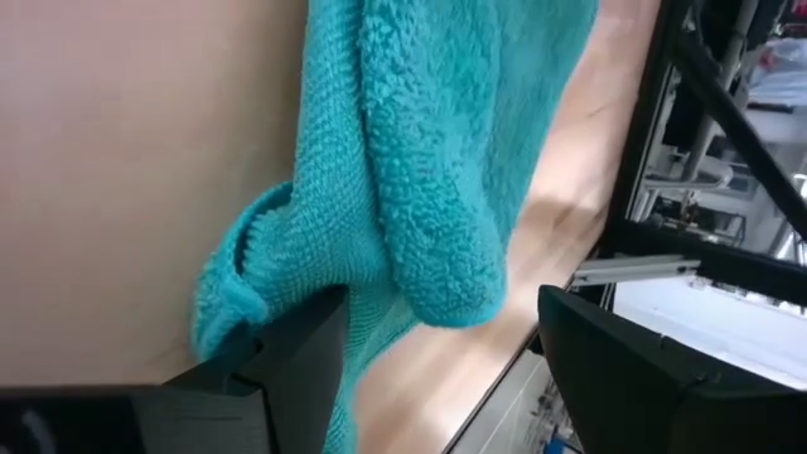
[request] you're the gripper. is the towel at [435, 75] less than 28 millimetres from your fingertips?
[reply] No.
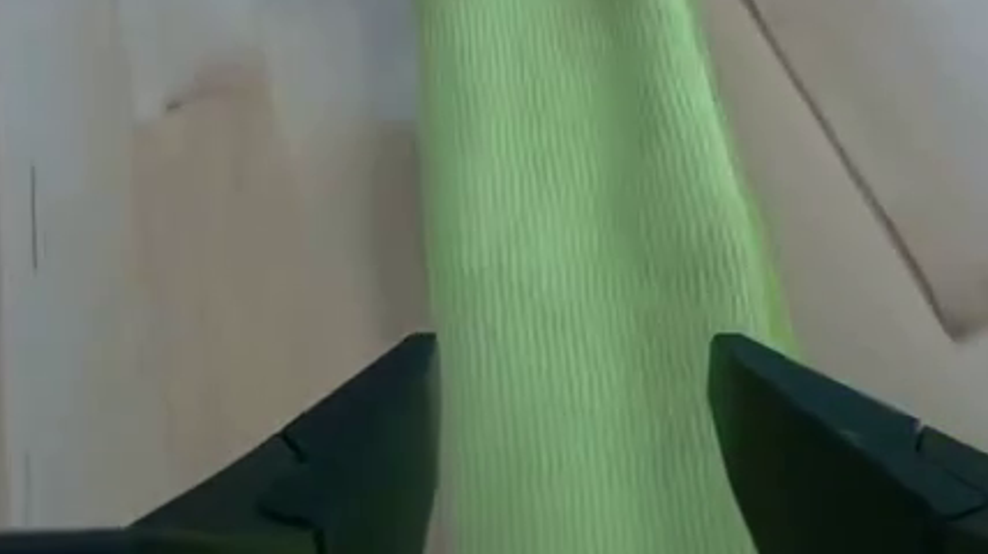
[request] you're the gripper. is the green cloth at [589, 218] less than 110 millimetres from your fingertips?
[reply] Yes.
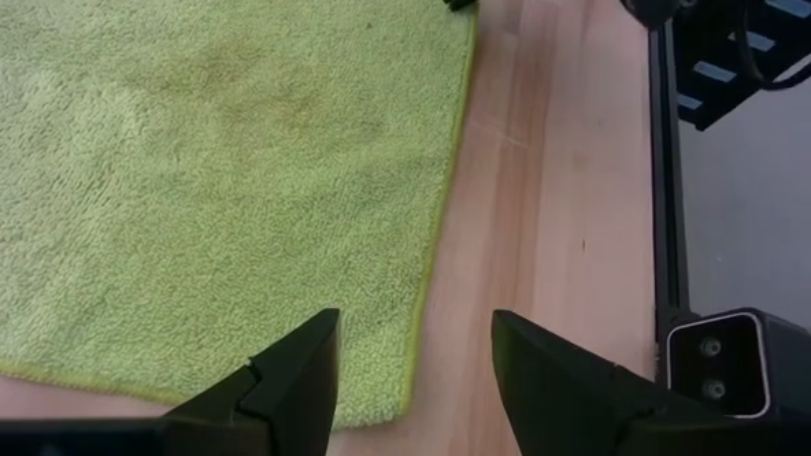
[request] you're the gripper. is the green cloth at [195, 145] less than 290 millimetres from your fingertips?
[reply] Yes.
